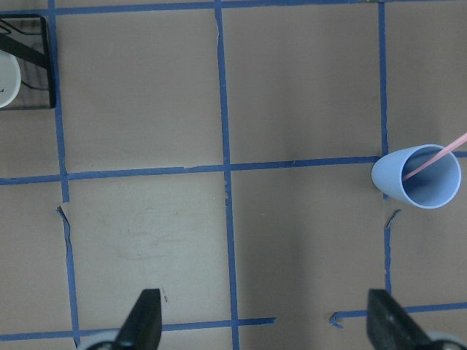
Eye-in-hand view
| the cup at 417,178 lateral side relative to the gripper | Right. |
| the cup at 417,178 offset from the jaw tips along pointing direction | 0.335 metres. |
